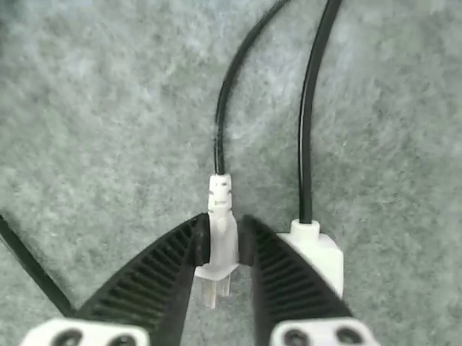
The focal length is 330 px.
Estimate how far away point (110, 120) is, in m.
0.131
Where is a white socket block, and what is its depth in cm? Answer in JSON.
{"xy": [322, 258], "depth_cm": 13.4}
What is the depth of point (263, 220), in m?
0.148
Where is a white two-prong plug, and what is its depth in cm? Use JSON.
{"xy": [221, 241], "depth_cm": 13.0}
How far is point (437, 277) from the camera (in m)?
0.164
